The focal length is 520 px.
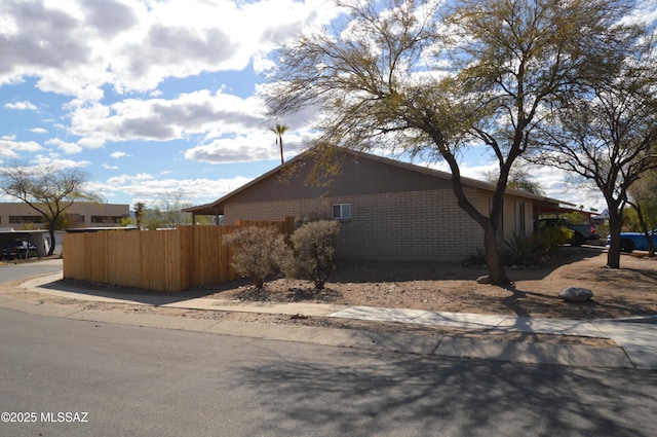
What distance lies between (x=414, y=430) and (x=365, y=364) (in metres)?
2.51

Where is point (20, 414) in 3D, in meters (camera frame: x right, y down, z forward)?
(-3.11, 1.98, 5.24)

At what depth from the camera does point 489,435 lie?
4.56 m

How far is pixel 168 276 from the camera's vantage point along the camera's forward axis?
15727 millimetres

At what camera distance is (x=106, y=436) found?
4648 mm

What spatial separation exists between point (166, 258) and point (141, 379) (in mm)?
9668

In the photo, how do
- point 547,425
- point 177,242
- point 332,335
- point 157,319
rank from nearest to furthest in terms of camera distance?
point 547,425 → point 332,335 → point 157,319 → point 177,242

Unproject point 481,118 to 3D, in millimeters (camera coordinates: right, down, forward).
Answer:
(3847, -2496, 13016)

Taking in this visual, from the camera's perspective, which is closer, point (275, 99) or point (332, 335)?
point (332, 335)

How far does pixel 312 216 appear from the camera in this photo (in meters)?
19.2

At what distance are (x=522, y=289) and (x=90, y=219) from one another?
76.2 meters

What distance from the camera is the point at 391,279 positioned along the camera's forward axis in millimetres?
16125

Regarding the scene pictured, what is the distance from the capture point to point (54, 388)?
6156 millimetres

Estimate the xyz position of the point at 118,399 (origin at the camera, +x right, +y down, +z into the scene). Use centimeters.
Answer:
(-230, 198, 570)

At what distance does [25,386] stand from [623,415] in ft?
21.8

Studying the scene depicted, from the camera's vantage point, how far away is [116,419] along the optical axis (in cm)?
509

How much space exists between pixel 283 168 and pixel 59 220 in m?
41.9

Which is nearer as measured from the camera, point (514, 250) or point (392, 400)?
point (392, 400)

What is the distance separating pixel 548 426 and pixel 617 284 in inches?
414

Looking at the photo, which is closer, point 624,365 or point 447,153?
point 624,365

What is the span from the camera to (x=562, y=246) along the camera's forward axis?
27297mm

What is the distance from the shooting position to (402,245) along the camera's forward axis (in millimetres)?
19641

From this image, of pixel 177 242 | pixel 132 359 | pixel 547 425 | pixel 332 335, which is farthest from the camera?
pixel 177 242
